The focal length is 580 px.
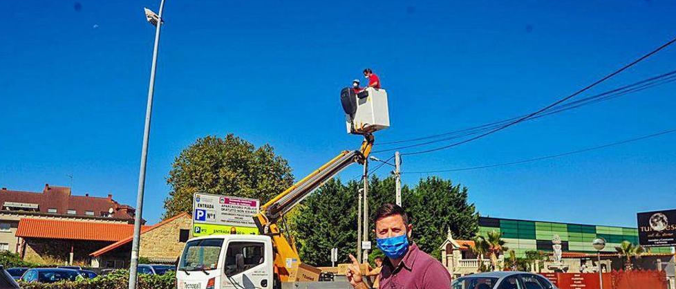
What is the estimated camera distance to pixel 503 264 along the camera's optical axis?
3881 cm

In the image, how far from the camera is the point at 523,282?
1274 centimetres

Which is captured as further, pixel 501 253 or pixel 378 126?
pixel 501 253

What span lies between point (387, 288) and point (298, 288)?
1085cm

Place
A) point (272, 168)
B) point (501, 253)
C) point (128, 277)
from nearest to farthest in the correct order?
point (128, 277)
point (501, 253)
point (272, 168)

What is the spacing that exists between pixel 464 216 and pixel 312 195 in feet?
40.4

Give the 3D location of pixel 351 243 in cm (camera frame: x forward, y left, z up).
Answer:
(4433, -100, -746)

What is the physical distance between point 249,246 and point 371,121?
433cm

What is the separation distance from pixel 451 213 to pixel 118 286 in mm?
33331

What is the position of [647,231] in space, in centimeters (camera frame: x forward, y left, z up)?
(4409, -2261, -636)

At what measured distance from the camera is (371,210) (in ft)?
151

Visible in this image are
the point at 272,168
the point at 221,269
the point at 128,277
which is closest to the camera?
the point at 221,269

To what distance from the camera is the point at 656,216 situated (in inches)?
1721

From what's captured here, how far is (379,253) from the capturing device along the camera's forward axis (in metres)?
38.8

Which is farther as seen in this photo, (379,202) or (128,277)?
(379,202)

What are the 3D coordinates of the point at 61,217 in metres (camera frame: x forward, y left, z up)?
(74.04, 35.91, -9.50)

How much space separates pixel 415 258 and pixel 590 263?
51.8 metres

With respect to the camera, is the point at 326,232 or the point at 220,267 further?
the point at 326,232

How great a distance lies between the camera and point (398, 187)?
2686 centimetres

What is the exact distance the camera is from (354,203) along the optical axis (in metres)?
45.5

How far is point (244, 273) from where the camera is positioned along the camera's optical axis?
13347 mm

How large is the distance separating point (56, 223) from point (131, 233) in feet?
22.9

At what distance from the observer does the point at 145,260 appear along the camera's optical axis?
40.7 metres
